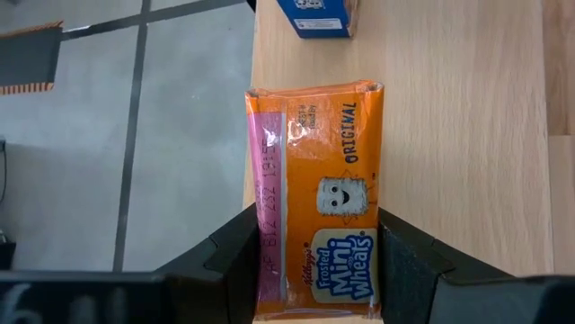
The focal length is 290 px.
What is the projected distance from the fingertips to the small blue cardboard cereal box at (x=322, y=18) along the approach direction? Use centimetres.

11.8

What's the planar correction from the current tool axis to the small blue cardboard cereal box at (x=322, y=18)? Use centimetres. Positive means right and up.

[1.1, 8.1]

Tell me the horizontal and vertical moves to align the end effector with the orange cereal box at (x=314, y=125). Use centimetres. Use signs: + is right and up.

[-0.3, 3.8]

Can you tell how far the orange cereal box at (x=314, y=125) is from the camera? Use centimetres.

8.0

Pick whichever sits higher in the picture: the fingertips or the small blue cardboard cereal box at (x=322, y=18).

the small blue cardboard cereal box at (x=322, y=18)

